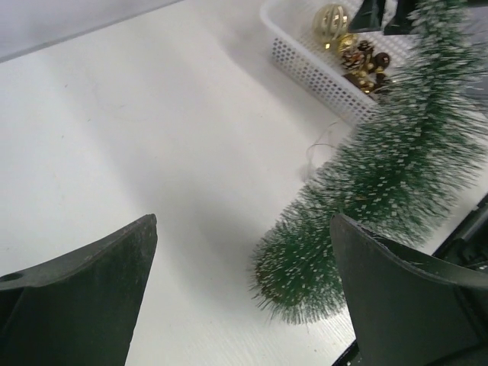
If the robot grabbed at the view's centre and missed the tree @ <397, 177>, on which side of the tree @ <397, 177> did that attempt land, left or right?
left
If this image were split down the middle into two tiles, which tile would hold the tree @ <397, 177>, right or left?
right
